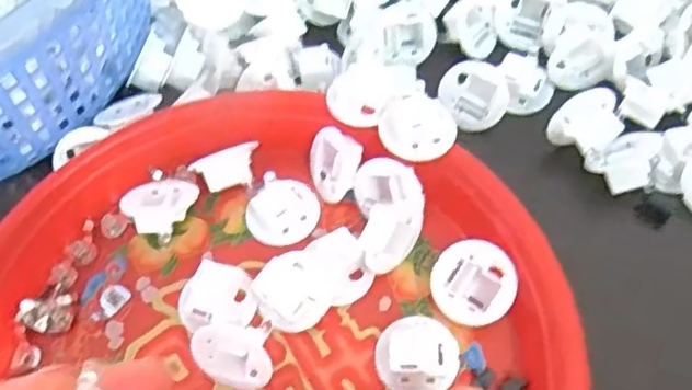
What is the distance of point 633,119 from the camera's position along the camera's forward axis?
0.328 m

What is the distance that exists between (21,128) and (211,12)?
11.0 centimetres

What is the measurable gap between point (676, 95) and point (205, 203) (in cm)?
22.7

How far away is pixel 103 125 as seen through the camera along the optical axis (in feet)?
1.062

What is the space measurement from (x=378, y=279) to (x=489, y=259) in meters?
0.049

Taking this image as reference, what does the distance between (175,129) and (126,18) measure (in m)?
0.056

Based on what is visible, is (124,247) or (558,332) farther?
(124,247)

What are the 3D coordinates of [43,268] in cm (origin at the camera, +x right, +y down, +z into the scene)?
(-13.2, 3.2, 30.1)

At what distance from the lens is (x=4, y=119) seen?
11.13 inches

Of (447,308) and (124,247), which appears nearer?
(447,308)

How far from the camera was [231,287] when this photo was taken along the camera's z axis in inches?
11.56

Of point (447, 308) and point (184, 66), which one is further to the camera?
point (184, 66)

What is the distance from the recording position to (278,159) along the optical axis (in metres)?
0.326

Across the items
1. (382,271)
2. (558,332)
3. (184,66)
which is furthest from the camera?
(184,66)

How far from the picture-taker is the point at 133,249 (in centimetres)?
31.1

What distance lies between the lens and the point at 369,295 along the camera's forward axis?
11.52 inches

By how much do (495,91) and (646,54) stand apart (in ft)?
0.266

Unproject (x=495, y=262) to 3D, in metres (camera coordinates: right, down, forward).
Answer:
(0.060, 0.027, 0.276)

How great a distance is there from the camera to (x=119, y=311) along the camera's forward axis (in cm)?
29.6

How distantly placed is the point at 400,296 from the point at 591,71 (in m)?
0.153

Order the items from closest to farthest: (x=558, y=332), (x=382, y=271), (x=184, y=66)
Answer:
1. (x=558, y=332)
2. (x=382, y=271)
3. (x=184, y=66)

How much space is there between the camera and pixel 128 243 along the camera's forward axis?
0.312m

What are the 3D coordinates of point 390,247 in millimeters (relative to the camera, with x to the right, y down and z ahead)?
(19, 22, 290)
